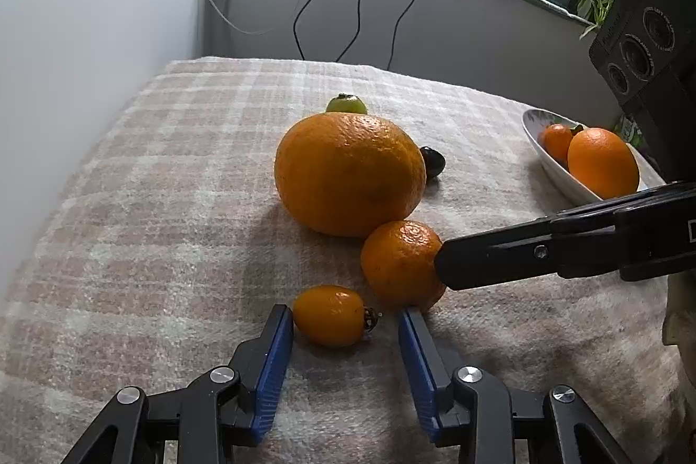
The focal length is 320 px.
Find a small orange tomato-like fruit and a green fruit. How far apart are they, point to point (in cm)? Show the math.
Small orange tomato-like fruit: pixel (329, 313), depth ≈ 11.2 cm
Green fruit: pixel (344, 102), depth ≈ 21.9 cm
Offset in the image plane ≈ 12.1 cm
Depth offset = 21.9 − 11.2 = 10.7 cm
Total distance = √(offset in the image plane² + depth offset²) = √(12.1² + 10.7²) = 16.2 cm
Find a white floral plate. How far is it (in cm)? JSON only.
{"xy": [536, 119], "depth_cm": 28.1}
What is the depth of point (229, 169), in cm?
18.7
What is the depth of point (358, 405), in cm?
10.6
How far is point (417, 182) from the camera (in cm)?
13.8
